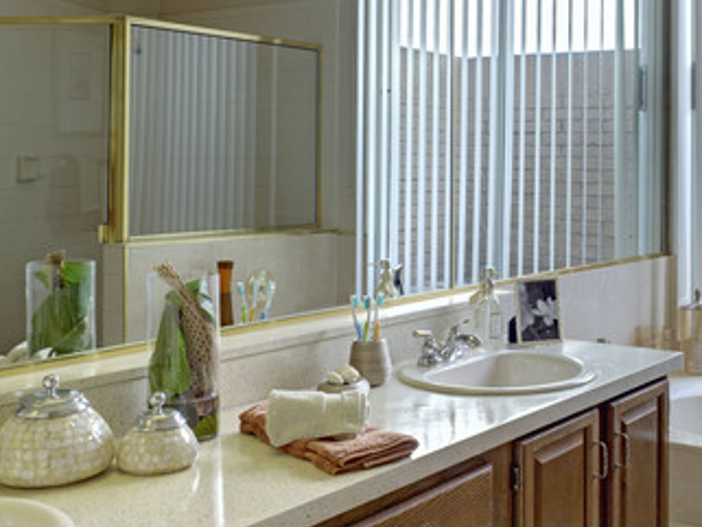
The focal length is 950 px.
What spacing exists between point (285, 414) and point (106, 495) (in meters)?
0.31

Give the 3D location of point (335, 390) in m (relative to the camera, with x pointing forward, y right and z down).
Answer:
(1.75, -0.02, 0.23)

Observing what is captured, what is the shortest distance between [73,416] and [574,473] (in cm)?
104

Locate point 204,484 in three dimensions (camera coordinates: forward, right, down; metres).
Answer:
(1.49, -0.21, 0.33)

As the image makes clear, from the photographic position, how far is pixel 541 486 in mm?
1908

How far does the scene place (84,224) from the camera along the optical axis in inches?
70.2

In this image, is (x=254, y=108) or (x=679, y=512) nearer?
(x=254, y=108)

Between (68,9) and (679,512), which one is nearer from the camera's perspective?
(68,9)

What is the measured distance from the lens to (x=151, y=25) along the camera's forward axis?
73.3 inches

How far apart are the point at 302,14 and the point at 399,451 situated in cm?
103

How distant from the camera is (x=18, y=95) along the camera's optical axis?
1665 mm

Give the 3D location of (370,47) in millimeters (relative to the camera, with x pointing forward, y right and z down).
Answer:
(2351, 55, -519)

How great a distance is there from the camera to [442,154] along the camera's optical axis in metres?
2.67

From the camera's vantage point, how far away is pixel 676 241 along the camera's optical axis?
3.67m

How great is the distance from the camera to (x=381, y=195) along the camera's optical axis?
95.4 inches

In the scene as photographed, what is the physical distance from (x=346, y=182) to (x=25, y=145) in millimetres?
796

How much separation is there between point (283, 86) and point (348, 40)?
246 mm

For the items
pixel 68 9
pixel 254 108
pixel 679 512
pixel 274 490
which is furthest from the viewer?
pixel 679 512

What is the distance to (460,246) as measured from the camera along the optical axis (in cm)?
275

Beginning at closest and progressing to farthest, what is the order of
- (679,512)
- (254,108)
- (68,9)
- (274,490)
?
1. (274,490)
2. (68,9)
3. (254,108)
4. (679,512)

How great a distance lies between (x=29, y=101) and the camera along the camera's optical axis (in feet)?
5.52

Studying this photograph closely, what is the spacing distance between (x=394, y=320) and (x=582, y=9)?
1.54 m

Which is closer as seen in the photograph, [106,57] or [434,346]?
[106,57]
